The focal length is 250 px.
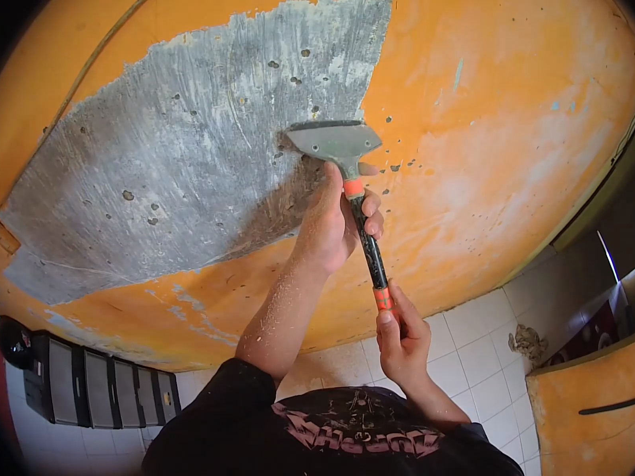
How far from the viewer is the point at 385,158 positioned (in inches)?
12.33

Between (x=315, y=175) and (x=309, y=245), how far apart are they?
0.10 m

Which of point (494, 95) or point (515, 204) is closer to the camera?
point (494, 95)

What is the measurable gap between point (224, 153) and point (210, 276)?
0.30 metres

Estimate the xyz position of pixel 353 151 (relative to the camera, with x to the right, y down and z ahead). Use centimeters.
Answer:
(3.8, -9.6, 25.6)

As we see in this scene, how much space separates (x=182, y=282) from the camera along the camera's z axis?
1.502 ft

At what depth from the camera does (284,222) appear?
0.38m

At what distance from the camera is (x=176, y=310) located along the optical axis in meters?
0.56

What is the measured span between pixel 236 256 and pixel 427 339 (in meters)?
0.34

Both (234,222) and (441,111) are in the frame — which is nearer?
(441,111)

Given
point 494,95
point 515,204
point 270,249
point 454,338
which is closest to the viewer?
point 494,95

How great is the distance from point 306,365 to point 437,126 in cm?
147.4

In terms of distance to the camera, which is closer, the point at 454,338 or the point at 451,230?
the point at 451,230

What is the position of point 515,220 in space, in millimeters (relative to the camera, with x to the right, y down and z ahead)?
(652, -66, 614)

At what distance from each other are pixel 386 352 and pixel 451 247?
488 millimetres

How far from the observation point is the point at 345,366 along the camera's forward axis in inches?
54.89

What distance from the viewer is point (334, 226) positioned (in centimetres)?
26.5

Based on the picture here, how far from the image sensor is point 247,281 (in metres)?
0.52

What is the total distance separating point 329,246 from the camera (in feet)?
0.89

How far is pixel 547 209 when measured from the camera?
0.62m

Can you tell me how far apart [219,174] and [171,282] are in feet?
1.01

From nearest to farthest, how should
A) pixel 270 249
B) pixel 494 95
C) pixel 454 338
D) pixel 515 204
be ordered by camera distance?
pixel 494 95
pixel 270 249
pixel 515 204
pixel 454 338

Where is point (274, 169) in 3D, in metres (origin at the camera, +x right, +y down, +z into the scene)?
(-0.054, -0.085, 0.293)
